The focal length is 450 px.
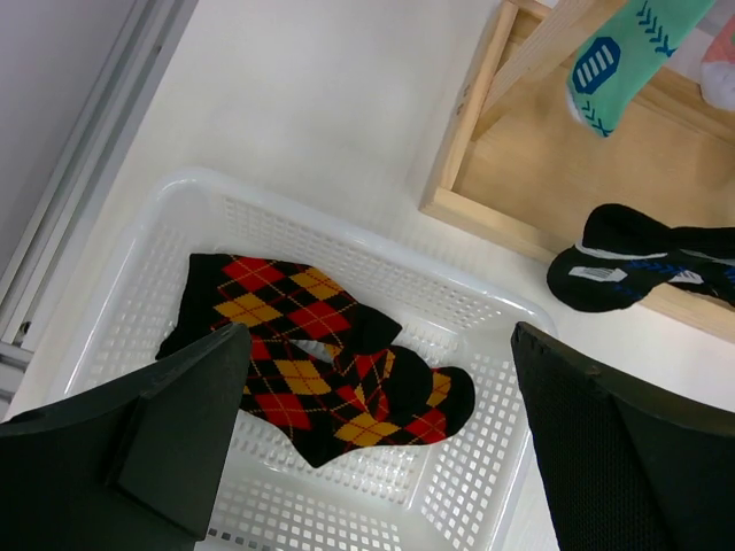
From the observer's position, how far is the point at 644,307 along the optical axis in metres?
0.503

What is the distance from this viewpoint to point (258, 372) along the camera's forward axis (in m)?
0.418

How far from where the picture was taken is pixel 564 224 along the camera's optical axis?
488mm

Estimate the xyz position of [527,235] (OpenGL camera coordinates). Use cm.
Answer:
(15.0, 3.9, -43.5)

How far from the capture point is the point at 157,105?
0.434 m

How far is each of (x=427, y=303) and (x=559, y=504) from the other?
310 millimetres

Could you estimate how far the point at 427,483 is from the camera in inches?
17.27

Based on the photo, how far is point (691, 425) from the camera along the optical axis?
0.068m

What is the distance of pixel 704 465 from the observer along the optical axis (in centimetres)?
6.0

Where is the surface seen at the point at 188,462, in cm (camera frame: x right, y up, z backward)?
(-4.3, -4.3, -10.4)

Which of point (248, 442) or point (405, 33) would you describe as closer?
point (248, 442)

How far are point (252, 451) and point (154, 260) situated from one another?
200 mm

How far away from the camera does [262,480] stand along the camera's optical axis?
406 mm

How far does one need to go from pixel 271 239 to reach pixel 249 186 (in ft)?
0.200

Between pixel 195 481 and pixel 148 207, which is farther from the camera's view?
pixel 148 207

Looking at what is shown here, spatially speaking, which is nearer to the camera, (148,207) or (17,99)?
(148,207)

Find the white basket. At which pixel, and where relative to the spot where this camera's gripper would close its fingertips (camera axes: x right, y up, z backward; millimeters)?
(484,459), offset (95, -139, -237)

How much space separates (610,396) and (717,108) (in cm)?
58.9
